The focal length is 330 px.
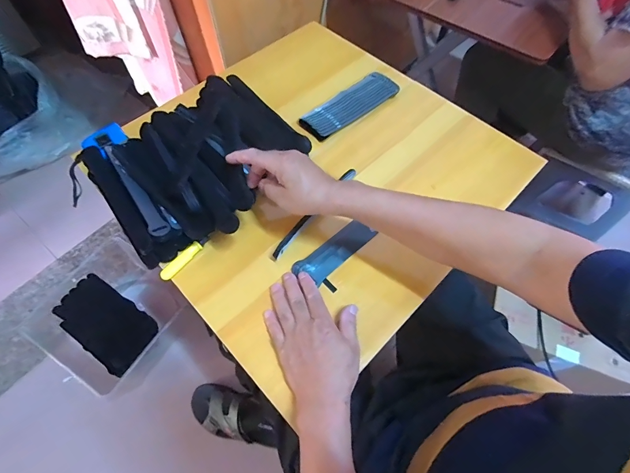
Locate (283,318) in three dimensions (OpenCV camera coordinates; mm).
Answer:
(-41, 106, 430)

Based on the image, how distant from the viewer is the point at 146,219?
1.511 ft

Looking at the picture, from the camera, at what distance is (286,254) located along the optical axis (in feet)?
1.63

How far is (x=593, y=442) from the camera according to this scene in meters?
0.24

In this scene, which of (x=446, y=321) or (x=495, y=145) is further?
(x=495, y=145)

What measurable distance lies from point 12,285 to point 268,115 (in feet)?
3.38

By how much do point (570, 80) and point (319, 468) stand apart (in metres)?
0.87

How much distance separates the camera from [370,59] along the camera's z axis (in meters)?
0.72

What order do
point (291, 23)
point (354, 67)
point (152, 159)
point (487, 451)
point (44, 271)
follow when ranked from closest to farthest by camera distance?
point (487, 451) → point (152, 159) → point (354, 67) → point (291, 23) → point (44, 271)

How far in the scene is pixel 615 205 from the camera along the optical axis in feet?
3.59

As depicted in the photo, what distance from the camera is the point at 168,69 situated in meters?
0.78

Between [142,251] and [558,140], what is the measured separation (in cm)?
96.1

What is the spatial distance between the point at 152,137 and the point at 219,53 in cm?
35.6

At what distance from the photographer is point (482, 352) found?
51.9cm

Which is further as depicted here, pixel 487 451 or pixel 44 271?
pixel 44 271

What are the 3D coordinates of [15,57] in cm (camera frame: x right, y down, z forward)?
(-109.7, -65.4, 121.8)

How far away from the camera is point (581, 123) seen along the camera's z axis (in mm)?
719

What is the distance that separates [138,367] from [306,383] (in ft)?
2.39

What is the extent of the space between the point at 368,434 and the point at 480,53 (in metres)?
0.89

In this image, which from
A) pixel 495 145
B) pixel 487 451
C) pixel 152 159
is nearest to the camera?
pixel 487 451

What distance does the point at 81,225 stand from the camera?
1.09 meters

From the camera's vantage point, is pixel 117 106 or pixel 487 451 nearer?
pixel 487 451

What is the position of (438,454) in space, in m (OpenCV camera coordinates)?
(0.130, 0.228, 0.348)
